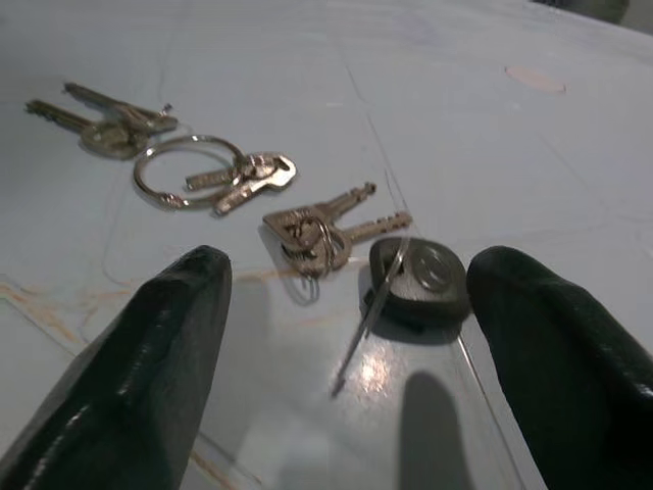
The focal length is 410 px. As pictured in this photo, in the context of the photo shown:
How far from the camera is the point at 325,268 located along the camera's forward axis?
132mm

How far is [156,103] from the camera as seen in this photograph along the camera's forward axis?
0.195m

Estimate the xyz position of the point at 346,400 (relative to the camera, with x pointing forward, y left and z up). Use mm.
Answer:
(102, -5, -40)

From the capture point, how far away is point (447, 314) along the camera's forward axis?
12.0 cm

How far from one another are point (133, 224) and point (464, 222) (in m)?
0.122

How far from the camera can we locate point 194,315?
72 mm

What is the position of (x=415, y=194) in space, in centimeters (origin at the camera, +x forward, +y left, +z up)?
(17.2, -3.7, 2.0)

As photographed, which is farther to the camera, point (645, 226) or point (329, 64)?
point (329, 64)

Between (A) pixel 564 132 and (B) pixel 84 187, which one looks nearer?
(B) pixel 84 187

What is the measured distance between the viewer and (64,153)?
157 mm

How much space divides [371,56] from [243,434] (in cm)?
27.7

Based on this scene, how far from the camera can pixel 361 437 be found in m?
0.096

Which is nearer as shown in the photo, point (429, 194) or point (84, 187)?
point (84, 187)

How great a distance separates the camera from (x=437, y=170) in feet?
0.621

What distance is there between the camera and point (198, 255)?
9.4cm

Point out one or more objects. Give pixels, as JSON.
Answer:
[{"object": "large ring", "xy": [183, 168]}]

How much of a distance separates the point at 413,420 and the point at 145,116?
0.166 metres

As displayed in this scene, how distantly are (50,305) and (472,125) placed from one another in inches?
8.59
